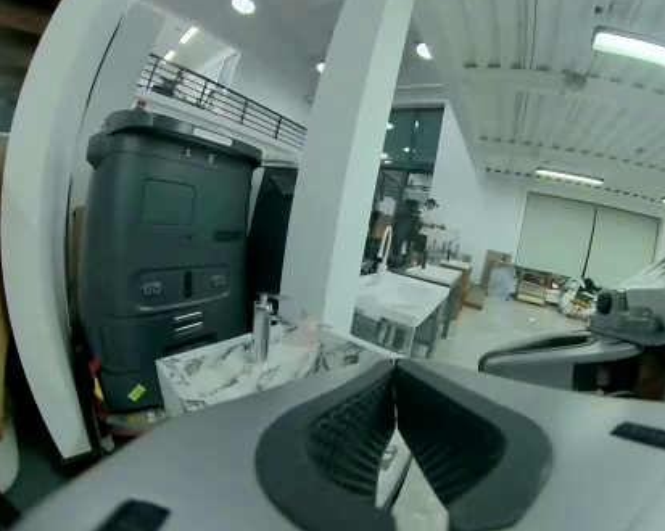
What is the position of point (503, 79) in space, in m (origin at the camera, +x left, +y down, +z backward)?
(-1.584, -1.844, -1.598)

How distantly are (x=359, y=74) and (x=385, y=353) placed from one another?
37.08 inches

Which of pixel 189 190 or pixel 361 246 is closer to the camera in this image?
pixel 189 190

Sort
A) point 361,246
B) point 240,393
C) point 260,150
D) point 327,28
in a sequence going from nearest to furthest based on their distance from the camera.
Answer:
point 240,393 < point 260,150 < point 361,246 < point 327,28

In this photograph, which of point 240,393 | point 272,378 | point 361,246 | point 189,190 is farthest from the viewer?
point 361,246

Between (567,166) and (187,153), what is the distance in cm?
477.9

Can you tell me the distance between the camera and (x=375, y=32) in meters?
0.682

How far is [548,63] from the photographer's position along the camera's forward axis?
119.9 centimetres

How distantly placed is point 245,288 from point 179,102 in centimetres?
497.2

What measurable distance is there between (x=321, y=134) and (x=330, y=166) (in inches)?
5.85

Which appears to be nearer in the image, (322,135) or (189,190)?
(189,190)

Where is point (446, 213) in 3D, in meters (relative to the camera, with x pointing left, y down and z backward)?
(-2.547, -1.180, -4.966)

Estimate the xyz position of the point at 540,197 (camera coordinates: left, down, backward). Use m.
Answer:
(-4.260, -1.404, -3.758)

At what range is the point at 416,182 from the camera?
565.5 cm

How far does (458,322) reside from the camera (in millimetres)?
2948

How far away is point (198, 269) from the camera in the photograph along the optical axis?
2.641ft

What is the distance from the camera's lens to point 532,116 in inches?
83.19

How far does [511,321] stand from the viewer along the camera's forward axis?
3.092 meters

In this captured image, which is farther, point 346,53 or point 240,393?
point 346,53

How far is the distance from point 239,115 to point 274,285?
5.718 meters

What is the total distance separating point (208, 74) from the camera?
445.3cm

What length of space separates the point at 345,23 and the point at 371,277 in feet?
4.364

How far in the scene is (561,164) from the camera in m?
2.656
